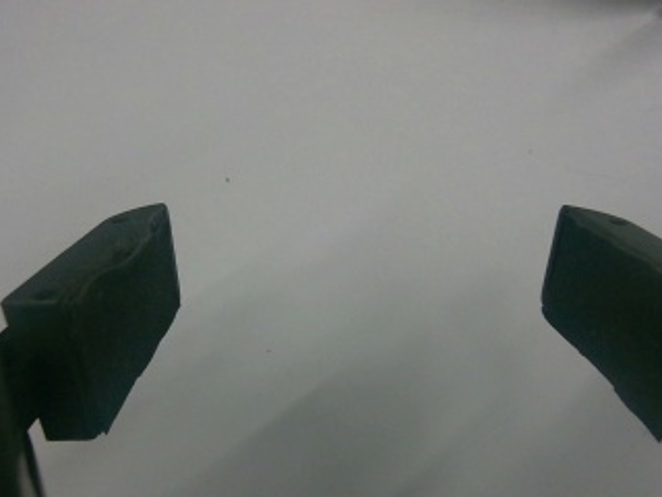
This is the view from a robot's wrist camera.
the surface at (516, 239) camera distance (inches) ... 6.1
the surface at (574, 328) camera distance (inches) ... 3.5
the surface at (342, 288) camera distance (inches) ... 5.8
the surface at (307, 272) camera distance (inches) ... 5.9
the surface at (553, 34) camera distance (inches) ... 9.2
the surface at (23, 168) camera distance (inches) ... 7.5
